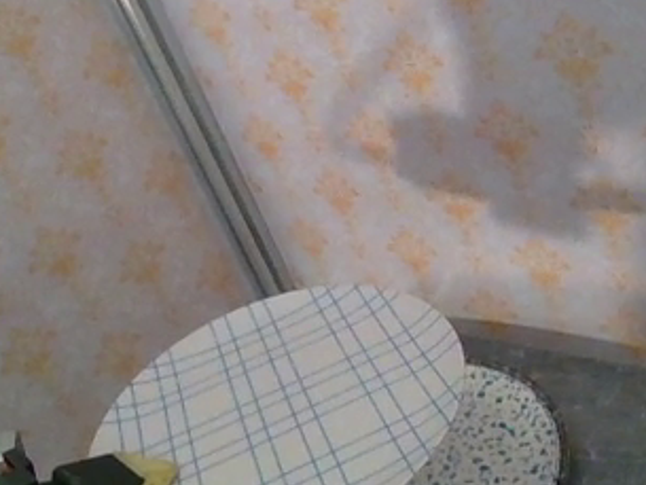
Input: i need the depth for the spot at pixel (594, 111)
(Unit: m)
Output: About 0.573 meters.
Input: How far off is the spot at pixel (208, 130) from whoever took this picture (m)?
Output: 0.865 meters, roughly.
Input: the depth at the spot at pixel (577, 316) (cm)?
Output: About 69.7 centimeters.
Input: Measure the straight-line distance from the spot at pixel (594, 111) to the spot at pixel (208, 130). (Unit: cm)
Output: Around 42.4 centimeters.
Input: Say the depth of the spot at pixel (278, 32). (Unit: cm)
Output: About 73.5 centimeters.
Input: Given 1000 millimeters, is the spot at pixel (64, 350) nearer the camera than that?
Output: Yep.
